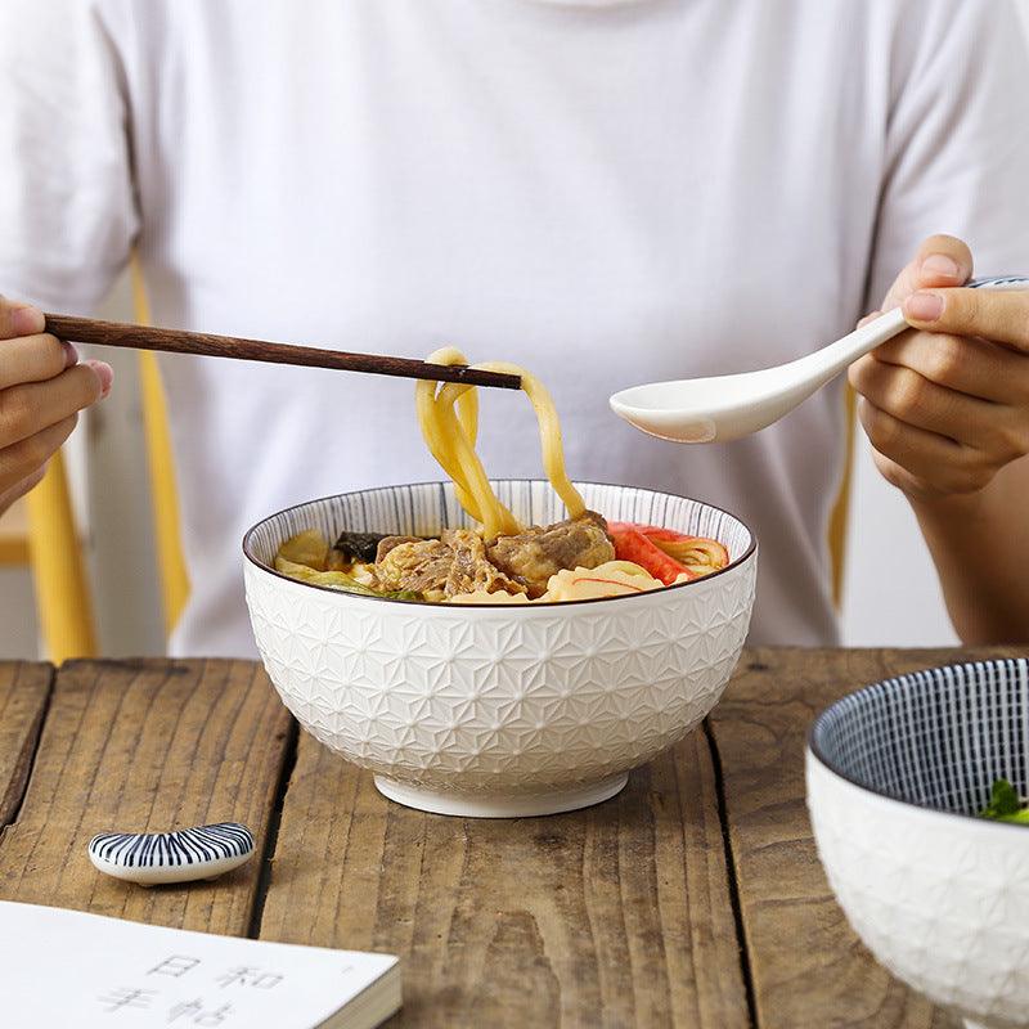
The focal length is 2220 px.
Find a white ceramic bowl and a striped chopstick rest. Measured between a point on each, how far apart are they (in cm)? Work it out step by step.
White ceramic bowl: at (498, 661), depth ≈ 74.4 cm
Striped chopstick rest: at (173, 853), depth ≈ 74.7 cm
Gap in the image plane ≈ 12.7 cm
Depth gap = 74.7 - 74.4 = 0.3 cm
Straight-line distance = √(gap in the image plane² + depth gap²) = √(12.7² + 0.3²) = 12.7 cm
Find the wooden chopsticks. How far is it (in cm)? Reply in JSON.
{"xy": [260, 353], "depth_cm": 80.9}
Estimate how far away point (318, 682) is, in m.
0.769
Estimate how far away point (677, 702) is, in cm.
77.2
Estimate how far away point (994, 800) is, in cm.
70.0
